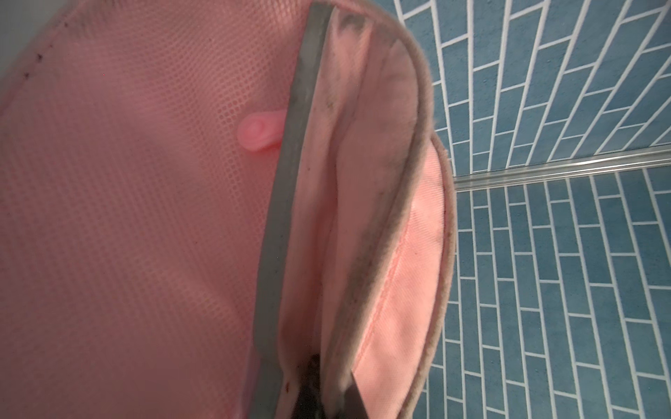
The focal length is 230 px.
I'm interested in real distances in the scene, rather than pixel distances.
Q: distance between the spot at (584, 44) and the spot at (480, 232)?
417 mm
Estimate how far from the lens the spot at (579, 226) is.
558 mm
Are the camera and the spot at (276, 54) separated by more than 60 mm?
yes
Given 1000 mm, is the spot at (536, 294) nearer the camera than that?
yes
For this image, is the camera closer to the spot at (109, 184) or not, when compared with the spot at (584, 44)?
yes
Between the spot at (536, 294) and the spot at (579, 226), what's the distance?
180 mm
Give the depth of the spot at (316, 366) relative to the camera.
84 mm
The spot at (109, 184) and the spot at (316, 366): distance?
97 mm
